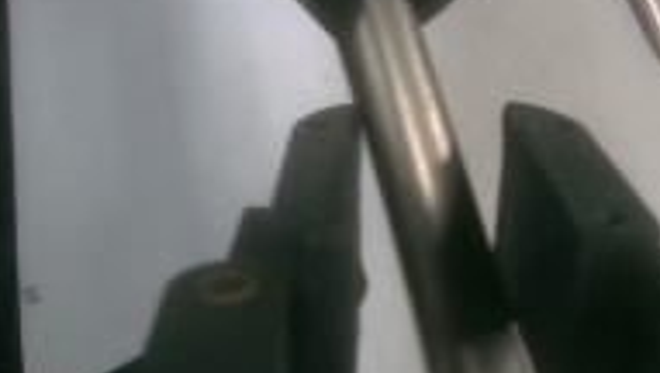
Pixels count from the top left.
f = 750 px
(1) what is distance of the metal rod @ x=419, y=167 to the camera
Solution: Around 9.4 centimeters.
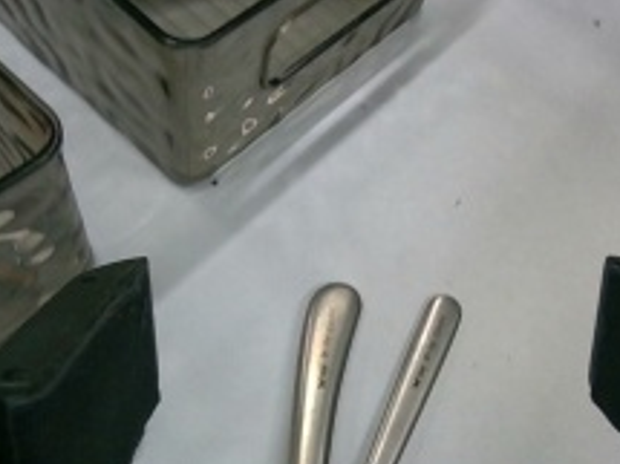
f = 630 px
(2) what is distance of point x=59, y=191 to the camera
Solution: Around 16.3 centimeters.
